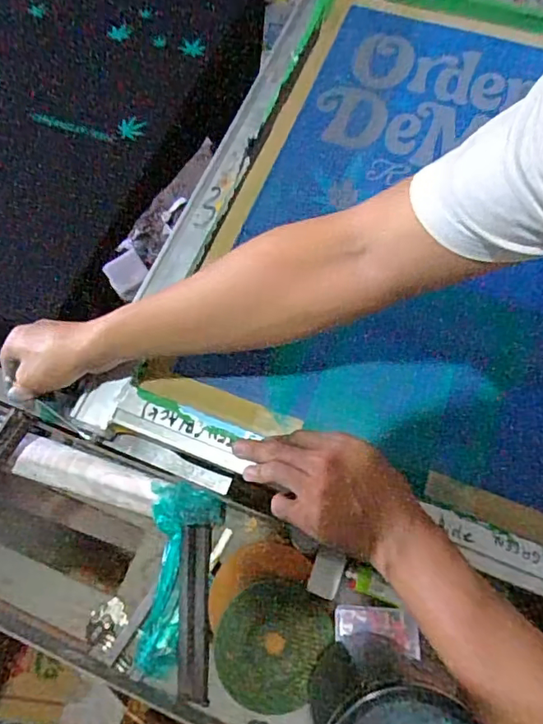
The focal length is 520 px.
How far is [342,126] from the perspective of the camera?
66.2cm

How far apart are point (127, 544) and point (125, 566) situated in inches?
0.74

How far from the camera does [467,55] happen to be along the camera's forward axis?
708 mm

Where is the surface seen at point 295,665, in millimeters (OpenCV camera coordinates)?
(19, 247, 444)

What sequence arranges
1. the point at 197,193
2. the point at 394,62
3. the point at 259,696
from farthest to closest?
the point at 394,62, the point at 197,193, the point at 259,696

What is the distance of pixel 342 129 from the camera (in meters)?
0.659

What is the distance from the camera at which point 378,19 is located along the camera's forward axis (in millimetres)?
723

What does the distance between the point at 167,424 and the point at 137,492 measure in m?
0.067

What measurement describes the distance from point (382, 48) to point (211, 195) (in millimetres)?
343

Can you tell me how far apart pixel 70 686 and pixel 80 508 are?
0.145m

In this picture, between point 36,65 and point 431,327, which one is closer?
point 431,327

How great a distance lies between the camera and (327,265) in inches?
14.86

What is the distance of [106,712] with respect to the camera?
0.448m

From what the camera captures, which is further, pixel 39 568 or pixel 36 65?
pixel 36 65

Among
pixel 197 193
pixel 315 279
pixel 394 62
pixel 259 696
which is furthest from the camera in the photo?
pixel 394 62

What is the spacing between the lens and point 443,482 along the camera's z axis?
19.79 inches

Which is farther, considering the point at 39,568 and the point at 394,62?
the point at 394,62

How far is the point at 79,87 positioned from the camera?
2.877ft

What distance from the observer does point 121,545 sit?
491mm

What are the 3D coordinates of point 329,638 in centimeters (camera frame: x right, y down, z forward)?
(4.7, 22.7, 44.9)

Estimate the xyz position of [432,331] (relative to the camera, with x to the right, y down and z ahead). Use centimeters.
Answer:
(16.6, -3.5, 54.4)

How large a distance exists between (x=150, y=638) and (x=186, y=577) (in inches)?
2.10

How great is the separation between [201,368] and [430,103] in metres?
0.472
